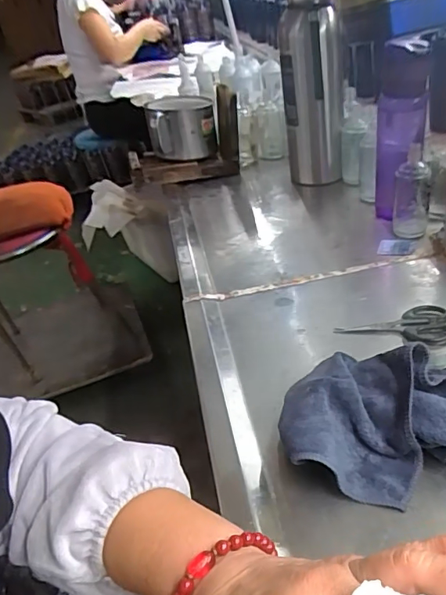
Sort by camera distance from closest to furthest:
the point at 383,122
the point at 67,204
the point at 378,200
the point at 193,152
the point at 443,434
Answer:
the point at 443,434, the point at 383,122, the point at 378,200, the point at 193,152, the point at 67,204

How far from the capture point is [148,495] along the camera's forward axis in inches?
10.89

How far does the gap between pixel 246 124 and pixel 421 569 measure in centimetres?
107.0

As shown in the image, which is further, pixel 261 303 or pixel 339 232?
pixel 339 232

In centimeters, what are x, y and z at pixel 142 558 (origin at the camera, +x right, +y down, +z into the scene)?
(-4.4, 13.8, 24.0)

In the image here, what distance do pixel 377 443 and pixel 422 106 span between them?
53.6 cm

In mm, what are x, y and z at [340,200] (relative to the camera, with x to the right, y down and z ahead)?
(221, -168, 907)

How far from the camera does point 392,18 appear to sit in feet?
1.682

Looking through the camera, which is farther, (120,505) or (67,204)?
(67,204)

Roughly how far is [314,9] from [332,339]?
584 mm

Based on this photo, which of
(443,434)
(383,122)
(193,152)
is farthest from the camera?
(193,152)

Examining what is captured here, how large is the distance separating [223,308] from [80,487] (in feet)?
1.294

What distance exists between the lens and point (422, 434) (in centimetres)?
35.2

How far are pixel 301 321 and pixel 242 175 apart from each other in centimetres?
59.3

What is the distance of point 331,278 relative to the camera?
2.205ft

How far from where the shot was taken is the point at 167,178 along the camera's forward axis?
109.1 centimetres

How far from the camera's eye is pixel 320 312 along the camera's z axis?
1.995 ft

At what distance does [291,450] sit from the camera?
0.366 meters

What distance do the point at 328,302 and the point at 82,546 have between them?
0.444 meters

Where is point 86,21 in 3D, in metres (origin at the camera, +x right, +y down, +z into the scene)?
(-0.544, -1.142, 2.607)

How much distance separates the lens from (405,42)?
27.10 inches

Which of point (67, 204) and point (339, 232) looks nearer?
point (339, 232)

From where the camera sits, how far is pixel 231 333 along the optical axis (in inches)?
23.64
